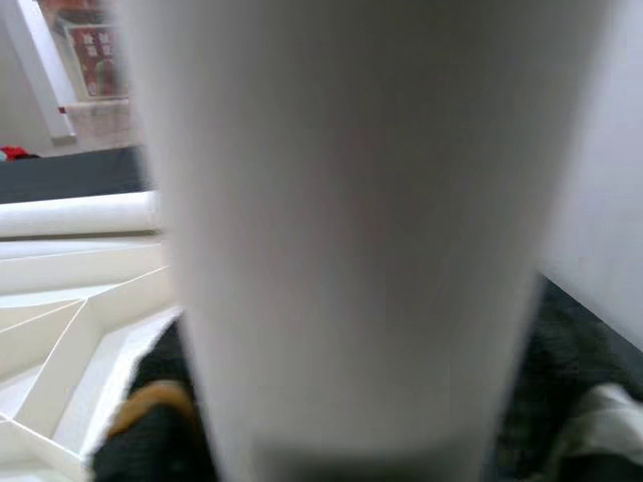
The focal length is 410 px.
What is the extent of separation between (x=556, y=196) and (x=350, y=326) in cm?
3.2

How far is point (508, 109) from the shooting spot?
0.04 m

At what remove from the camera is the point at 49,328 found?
247 mm

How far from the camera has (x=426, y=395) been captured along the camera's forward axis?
60mm

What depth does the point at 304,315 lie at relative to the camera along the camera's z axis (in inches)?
2.10

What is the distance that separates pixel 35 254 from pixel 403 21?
0.37 metres

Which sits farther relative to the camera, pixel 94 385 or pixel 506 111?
pixel 94 385

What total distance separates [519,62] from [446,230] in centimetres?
1.9

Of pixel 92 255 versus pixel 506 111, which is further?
pixel 92 255

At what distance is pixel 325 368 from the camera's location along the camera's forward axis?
0.06 meters

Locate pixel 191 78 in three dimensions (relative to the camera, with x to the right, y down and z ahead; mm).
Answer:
(-15, -18, 46)

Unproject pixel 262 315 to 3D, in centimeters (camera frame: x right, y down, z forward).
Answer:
(-0.8, 1.1, 5.5)

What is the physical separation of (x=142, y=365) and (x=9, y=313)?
28.1cm

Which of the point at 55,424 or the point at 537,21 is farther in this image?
the point at 55,424

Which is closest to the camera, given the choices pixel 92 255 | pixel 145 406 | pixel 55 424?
pixel 145 406

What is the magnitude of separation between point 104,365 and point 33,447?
2.31 inches

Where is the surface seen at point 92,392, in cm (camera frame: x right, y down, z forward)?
(-13.0, 8.9, 22.9)

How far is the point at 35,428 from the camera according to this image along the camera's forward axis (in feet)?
0.66

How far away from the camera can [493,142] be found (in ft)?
0.15

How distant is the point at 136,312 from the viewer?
0.923 feet

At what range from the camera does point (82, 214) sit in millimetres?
334

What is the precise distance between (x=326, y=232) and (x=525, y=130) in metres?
0.03

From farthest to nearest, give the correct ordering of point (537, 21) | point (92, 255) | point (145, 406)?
point (92, 255)
point (145, 406)
point (537, 21)
